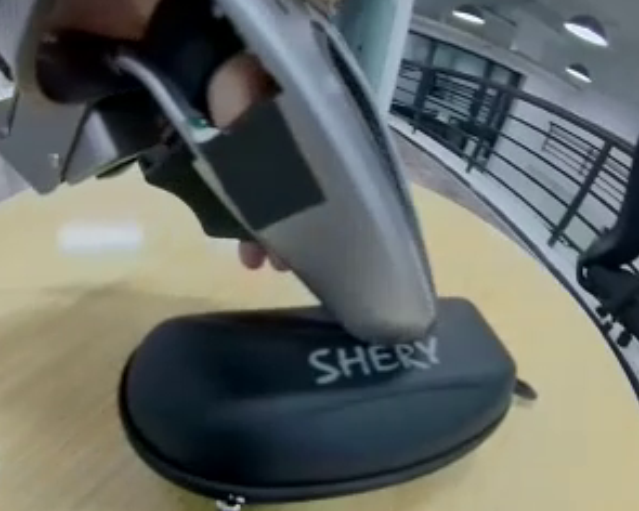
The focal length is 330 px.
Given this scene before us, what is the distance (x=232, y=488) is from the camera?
8.9 cm

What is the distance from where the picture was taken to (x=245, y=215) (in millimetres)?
76

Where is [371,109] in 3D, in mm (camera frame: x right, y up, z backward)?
(17, 46, -109)

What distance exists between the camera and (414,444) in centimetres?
9.2

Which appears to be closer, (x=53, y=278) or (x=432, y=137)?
(x=53, y=278)

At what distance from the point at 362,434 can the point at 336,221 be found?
0.06 metres

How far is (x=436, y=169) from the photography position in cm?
357.2

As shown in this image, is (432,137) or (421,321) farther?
(432,137)

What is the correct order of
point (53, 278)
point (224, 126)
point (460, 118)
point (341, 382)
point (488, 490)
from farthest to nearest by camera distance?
point (460, 118), point (53, 278), point (488, 490), point (341, 382), point (224, 126)

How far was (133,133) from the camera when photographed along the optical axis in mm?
92

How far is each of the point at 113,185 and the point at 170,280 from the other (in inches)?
6.62

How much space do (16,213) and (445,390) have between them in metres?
0.34

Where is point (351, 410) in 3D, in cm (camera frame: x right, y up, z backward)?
(1.1, -4.3, -8.8)

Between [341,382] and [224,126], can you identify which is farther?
[341,382]

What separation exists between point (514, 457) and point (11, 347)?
0.903 ft

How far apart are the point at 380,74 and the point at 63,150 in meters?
5.25

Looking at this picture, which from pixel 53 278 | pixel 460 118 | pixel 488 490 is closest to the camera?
pixel 488 490

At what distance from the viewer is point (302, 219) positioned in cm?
7.5

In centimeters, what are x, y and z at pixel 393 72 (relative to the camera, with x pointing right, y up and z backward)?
(106.9, 248.5, -459.4)

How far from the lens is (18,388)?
101 millimetres

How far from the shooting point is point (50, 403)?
0.332 feet

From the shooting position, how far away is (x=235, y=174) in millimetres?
72

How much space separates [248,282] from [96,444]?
130mm
